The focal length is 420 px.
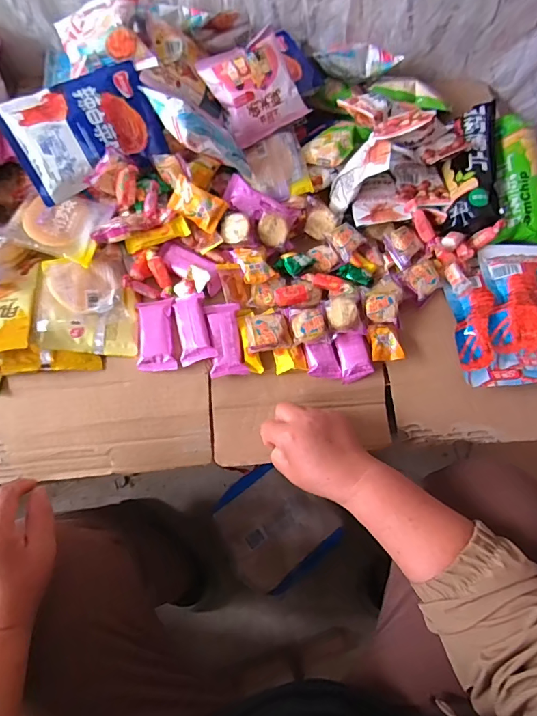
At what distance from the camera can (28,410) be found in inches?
19.84

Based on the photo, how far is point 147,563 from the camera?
2.625 feet

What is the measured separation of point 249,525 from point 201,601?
21.3 cm

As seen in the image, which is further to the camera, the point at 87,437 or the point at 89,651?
the point at 87,437

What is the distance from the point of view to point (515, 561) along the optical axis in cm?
35.6

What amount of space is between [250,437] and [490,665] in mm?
319

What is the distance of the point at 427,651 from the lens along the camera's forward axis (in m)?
0.406

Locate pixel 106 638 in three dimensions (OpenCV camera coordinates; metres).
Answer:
(-0.162, 0.284, 0.417)

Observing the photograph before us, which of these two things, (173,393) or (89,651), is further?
(173,393)

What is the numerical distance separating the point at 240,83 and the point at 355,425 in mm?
474

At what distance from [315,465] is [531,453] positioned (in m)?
0.903

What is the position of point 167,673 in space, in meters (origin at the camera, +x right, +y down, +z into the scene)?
(-0.105, 0.331, 0.427)

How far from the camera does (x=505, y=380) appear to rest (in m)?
0.506

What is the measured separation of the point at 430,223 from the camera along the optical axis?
1.953ft

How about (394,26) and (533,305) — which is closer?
(533,305)

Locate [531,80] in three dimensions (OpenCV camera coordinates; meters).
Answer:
(0.457, -0.477, 0.737)

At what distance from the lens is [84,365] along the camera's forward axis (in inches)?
20.19

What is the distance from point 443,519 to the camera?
0.389m

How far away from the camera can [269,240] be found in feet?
1.874

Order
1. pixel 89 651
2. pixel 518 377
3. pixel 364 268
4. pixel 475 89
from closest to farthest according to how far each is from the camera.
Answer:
pixel 89 651 → pixel 518 377 → pixel 364 268 → pixel 475 89

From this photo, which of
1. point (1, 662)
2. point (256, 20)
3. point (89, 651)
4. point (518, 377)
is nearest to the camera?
point (1, 662)

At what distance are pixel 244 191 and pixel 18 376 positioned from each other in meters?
0.362

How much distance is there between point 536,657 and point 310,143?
25.72 inches
